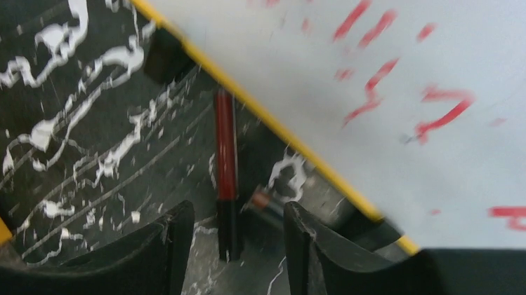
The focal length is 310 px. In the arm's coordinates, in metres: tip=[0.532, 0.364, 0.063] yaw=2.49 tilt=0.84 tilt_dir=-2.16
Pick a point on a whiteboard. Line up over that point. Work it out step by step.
Whiteboard: at (404, 76)
Going straight down, the gripper lands at: (243, 196)
Gap right in the picture ≈ 0.066 m
Gap up in the picture ≈ 0.053 m
Picture right, in the arm's axes = (cos(yaw), sin(yaw)) = (cos(2.49), sin(2.49)) = (-0.795, 0.606)
Picture up, in the arm's axes = (-sin(yaw), cos(yaw)) = (-0.606, -0.795)
Move = gap right × picture right + gap up × picture up = 0.066 × (-0.795, 0.606) + 0.053 × (-0.606, -0.795) = (-0.085, -0.002) m
Target = tip + move = (0.532, 0.364) + (-0.085, -0.002) = (0.447, 0.362) m
Distance to move = √((-0.085)² + (-0.002)²) = 0.085 m
Already lined up (within 0.02 m)? 0.085 ≥ 0.02, so no
